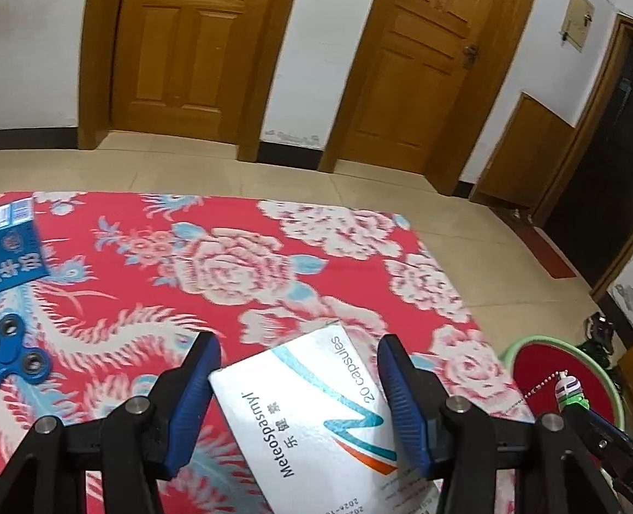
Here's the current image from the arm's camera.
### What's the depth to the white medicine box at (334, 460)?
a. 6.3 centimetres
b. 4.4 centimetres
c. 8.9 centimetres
c

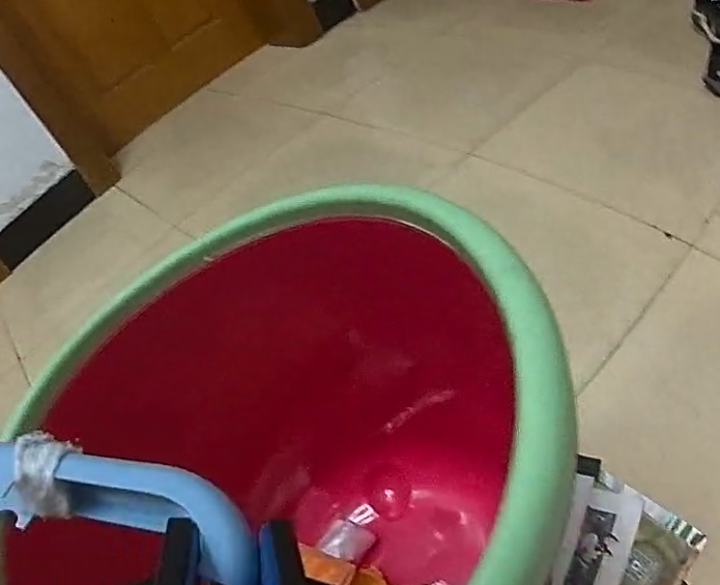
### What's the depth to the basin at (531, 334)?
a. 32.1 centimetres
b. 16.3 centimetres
b

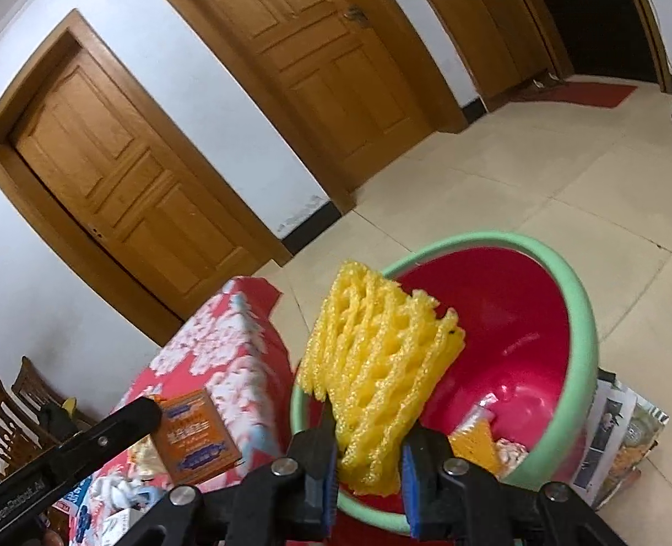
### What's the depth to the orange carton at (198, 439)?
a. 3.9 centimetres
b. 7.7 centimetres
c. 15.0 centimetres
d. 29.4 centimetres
c

